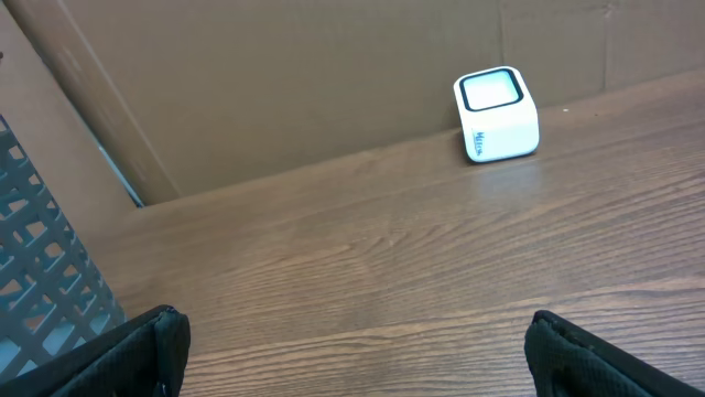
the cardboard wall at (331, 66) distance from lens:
57.5 centimetres.
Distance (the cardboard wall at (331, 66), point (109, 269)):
45.8 centimetres.
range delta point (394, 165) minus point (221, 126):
-10.7 centimetres.
